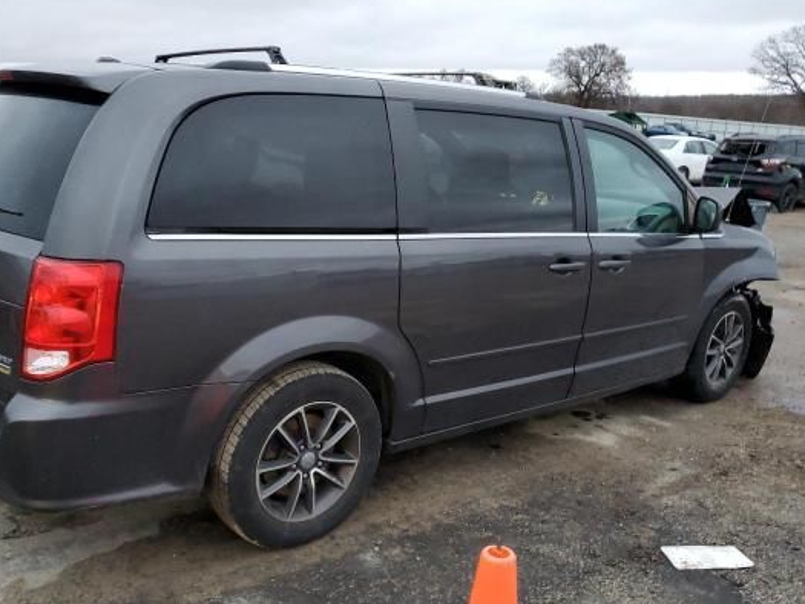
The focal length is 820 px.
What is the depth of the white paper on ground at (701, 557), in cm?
335.5
